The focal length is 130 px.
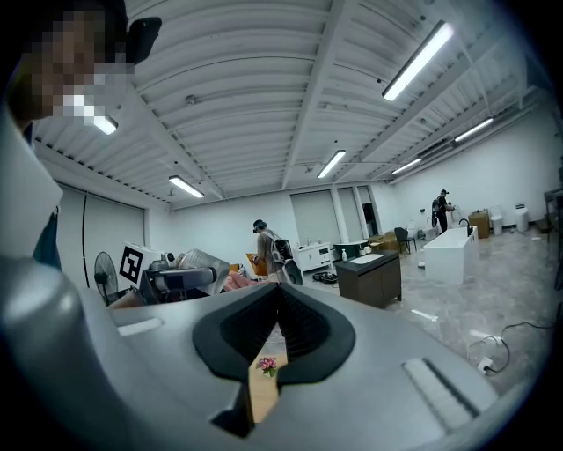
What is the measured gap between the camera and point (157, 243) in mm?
3009

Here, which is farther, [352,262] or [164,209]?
[164,209]

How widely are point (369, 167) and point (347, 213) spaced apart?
1811 millimetres

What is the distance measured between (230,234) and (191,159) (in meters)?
2.485

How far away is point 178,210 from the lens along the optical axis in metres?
3.875

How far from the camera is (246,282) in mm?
1977

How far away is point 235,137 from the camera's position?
187.6 centimetres

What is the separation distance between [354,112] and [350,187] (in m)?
3.657

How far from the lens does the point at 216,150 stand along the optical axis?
6.751 feet

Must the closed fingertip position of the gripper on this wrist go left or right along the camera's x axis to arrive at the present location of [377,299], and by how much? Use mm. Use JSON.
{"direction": "right", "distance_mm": 1205}

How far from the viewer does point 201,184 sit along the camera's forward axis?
10.267ft

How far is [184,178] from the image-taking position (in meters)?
2.579

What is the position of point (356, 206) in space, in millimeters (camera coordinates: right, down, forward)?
(2938, -562, 4799)

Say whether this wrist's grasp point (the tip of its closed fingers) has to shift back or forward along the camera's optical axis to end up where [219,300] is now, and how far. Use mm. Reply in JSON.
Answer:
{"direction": "back", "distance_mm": 24}

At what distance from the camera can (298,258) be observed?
3.655 m

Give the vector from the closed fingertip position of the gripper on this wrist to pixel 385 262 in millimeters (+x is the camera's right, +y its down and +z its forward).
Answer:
(1305, 460, 1269)

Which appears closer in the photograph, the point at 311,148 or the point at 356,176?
the point at 311,148

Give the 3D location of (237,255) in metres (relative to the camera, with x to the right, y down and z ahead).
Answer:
(-1.372, 1.077, 3.916)

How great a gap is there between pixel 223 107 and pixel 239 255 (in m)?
3.679

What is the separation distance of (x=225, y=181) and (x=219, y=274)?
360.0 cm

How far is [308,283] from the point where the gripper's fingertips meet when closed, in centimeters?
335.2

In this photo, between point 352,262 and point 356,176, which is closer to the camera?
point 352,262

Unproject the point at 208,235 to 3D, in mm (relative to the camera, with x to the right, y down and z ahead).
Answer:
(-2297, 465, 3893)

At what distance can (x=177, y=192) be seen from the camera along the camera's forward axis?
3210 millimetres

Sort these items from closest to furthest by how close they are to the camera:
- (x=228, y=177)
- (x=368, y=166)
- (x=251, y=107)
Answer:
(x=251, y=107) → (x=228, y=177) → (x=368, y=166)

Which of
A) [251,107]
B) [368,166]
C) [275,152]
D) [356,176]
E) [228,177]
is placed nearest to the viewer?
[251,107]

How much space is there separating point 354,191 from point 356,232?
1623 millimetres
